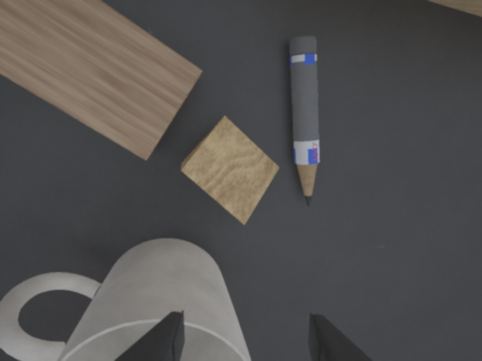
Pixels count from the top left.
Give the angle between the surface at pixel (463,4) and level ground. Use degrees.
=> 90
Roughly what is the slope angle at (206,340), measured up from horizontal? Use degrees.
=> 86
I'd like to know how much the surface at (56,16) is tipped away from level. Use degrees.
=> 0
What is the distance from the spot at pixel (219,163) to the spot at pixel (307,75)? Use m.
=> 0.08
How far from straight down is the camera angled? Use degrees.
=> 15
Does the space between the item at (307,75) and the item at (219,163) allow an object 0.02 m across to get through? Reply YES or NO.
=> NO.
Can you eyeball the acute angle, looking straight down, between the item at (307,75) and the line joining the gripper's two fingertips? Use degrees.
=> 85
